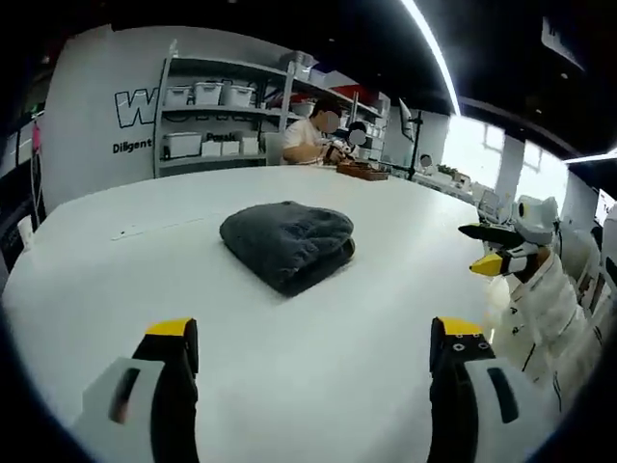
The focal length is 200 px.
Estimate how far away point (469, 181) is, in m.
2.74
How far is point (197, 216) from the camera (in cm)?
43.1
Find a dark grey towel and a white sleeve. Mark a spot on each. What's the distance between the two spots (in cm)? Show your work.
Dark grey towel: at (292, 243), depth: about 27.1 cm
White sleeve: at (294, 134), depth: about 142.9 cm
Offset in the image plane: about 75.7 cm
Depth offset = 142.9 - 27.1 = 115.8 cm
Distance = sqrt(offset in the image plane^2 + depth offset^2) = sqrt(75.7^2 + 115.8^2) = 138.3 cm
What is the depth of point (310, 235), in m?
0.30
